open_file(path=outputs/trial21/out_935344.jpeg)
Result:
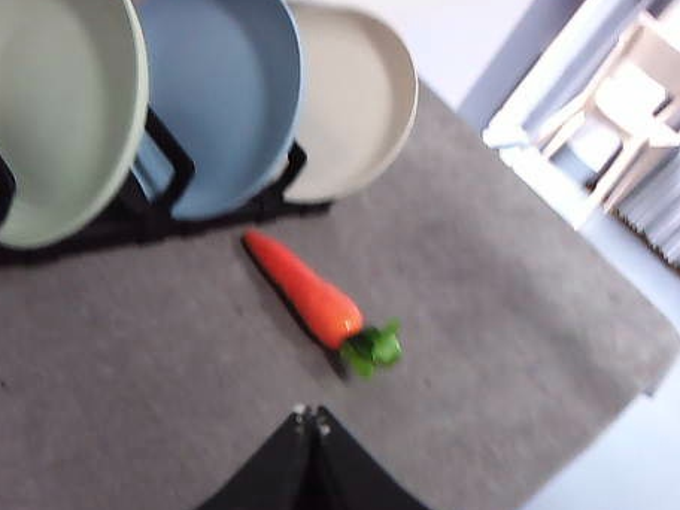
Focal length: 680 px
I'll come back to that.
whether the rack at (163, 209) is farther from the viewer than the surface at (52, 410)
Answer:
Yep
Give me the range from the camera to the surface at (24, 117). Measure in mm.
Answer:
470 mm
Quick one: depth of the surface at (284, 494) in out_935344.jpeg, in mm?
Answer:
94 mm
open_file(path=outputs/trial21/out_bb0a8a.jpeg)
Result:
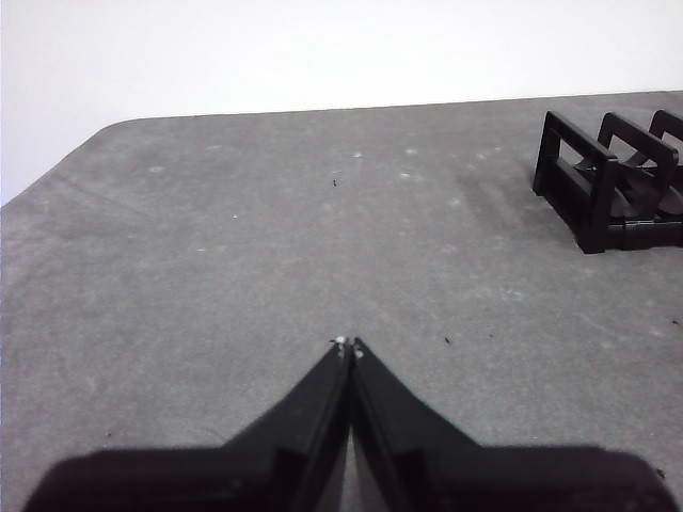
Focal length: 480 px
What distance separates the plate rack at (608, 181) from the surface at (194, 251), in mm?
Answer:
329 mm
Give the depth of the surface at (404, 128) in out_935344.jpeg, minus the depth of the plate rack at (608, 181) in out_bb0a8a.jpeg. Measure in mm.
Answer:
285 mm
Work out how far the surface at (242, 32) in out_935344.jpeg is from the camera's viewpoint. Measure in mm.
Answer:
550 mm
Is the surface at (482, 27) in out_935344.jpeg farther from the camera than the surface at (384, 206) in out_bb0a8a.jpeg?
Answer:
Yep
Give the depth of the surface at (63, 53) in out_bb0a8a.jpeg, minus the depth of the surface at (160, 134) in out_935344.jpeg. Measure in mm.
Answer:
144 mm
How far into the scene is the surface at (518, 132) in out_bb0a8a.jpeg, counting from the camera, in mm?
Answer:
623 mm
